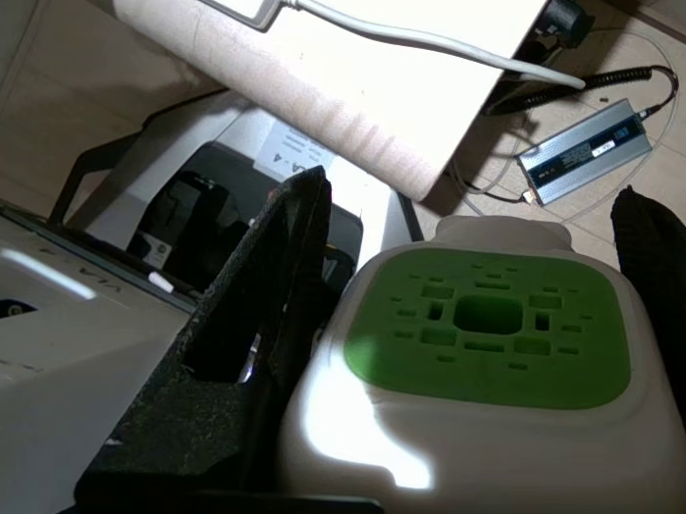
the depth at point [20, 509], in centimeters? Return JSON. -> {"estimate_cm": 29.1}
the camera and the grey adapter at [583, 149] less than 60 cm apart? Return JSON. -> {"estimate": false}
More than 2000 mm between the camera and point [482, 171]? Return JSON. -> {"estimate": false}
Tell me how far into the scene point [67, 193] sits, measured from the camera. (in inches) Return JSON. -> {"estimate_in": 38.2}
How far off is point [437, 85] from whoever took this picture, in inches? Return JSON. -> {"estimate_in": 15.1}
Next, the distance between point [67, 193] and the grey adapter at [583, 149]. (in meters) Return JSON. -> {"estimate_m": 0.817}
